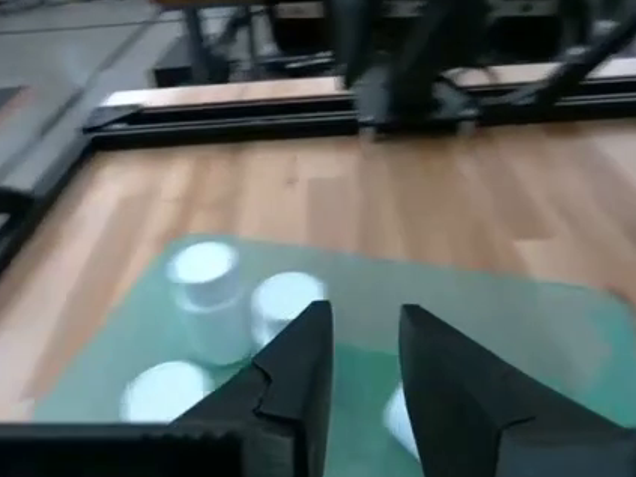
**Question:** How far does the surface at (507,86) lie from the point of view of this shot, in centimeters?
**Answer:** 57.7

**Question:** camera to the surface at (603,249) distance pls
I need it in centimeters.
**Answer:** 37.6

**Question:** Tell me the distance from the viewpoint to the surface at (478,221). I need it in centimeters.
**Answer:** 41.9

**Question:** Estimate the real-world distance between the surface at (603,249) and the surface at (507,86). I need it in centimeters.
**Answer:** 27.6

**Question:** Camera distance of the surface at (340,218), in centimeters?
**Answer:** 43.8

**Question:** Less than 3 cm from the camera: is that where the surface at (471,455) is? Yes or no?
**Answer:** No.

